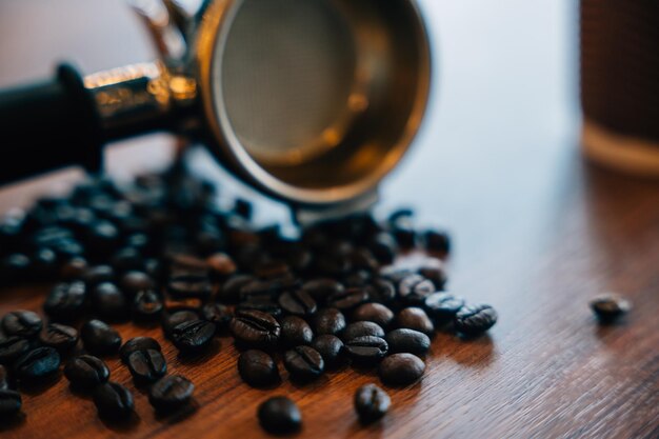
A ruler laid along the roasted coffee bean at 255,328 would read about 0.5 in.
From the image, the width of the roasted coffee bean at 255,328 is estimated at 0.3 in.
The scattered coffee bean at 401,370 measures 0.3 in across.
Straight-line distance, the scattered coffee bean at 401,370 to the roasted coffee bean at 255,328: 1.4 in.
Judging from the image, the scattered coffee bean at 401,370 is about 0.4 in long.
